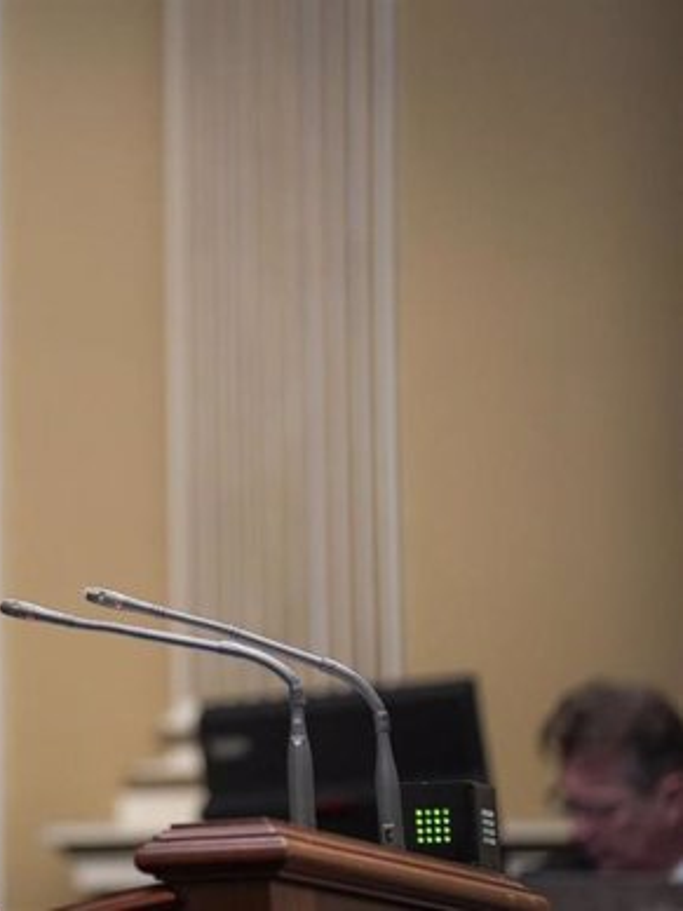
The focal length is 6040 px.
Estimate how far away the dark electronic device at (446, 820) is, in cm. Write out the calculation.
Opposite edges: (403, 825), (499, 825)
Real size ~ 11.4 cm
Size in the image = 499 - 403 = 96 px
Distance from the camera = focal length * real size / size in the image = 6040 * 11.4 / 96 = 717.2 cm
